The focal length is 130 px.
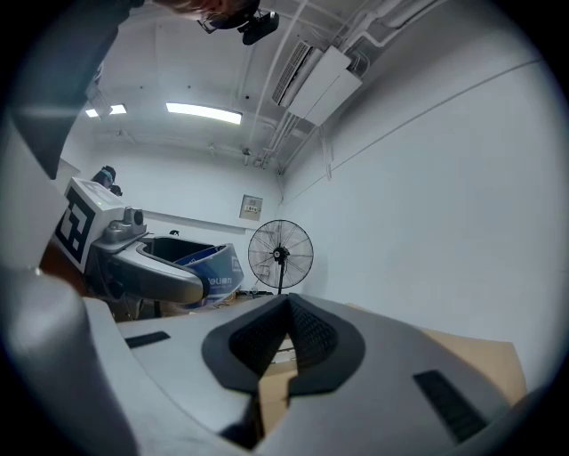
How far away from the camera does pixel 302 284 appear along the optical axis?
5.451ft

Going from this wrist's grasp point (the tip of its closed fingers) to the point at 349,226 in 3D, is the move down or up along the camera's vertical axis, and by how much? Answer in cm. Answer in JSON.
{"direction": "up", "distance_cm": 6.7}

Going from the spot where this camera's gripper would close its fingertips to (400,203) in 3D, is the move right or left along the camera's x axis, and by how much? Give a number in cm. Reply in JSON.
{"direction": "right", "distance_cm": 78.2}

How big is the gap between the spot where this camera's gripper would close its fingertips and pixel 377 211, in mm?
1089

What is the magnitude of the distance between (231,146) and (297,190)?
172.5 cm

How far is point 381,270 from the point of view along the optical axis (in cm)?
79.7

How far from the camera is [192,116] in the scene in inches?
67.89

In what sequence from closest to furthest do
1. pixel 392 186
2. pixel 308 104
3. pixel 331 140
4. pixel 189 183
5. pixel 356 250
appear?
pixel 392 186
pixel 356 250
pixel 308 104
pixel 331 140
pixel 189 183

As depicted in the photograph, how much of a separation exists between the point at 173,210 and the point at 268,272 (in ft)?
7.886

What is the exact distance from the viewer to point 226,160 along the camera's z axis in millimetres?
2734

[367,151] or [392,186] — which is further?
[367,151]

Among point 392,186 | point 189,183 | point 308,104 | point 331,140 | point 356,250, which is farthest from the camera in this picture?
point 189,183

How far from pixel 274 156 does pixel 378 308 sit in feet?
9.833

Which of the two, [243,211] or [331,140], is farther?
[243,211]

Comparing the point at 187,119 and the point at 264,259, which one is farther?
the point at 187,119

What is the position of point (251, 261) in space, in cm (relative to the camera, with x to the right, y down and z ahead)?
(-39.2, 36.8, 144.1)

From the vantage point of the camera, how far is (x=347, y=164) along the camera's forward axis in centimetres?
130.4

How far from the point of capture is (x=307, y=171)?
212.9 centimetres

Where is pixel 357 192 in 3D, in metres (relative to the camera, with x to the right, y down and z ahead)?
(0.654, -0.325, 1.127)

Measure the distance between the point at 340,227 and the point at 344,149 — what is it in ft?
3.078

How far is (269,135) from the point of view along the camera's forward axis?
2254mm

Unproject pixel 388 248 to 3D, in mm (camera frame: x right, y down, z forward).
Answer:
(701, 135, 785)

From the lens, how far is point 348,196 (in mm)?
1231

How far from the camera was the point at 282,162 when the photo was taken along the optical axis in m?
2.923

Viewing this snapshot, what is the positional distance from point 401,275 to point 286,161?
2896mm

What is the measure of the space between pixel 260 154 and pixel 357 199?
2.404 m

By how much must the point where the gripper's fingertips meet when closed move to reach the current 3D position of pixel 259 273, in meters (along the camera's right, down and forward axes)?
(-0.304, 0.465, 1.359)
